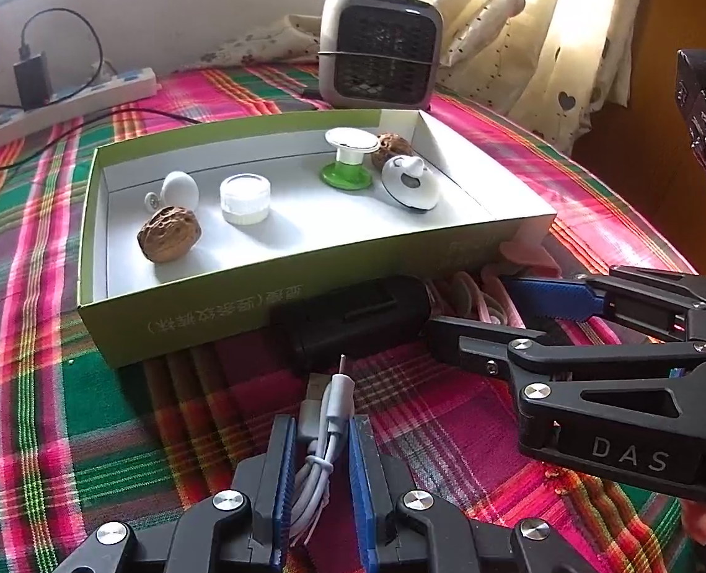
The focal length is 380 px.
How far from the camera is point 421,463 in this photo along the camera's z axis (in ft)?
0.401

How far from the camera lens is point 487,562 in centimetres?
5.9

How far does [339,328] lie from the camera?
0.442ft

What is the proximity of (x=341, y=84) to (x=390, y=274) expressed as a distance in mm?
259

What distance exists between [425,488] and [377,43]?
36.0cm

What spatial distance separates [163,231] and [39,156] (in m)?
0.245

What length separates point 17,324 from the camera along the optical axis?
0.426 feet

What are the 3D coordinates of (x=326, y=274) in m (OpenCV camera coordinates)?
(-0.010, -0.005, 0.144)

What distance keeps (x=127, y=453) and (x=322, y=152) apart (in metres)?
0.233

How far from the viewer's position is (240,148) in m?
0.236

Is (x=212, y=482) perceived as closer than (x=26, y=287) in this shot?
Yes

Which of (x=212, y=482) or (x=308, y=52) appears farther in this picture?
(x=308, y=52)

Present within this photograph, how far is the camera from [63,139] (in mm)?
278

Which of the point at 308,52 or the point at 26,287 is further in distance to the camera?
the point at 308,52

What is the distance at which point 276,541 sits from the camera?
0.063 meters

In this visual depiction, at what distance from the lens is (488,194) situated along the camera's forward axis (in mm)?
246

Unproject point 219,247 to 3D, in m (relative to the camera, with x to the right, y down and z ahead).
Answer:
(-0.066, -0.020, 0.181)

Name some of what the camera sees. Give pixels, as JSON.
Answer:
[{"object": "bundled white cable", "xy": [321, 454]}]
